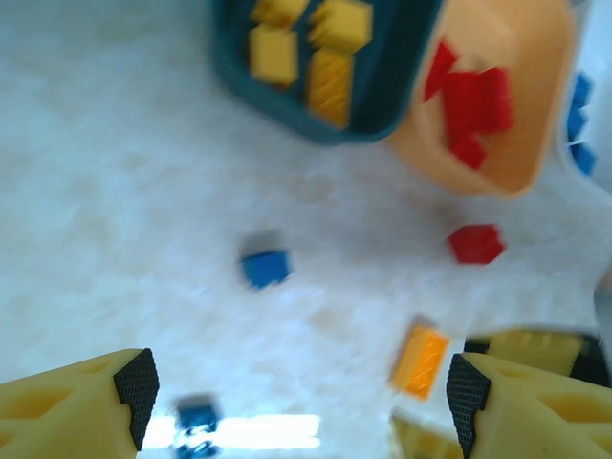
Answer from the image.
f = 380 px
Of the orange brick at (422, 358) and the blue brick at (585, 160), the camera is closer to the orange brick.
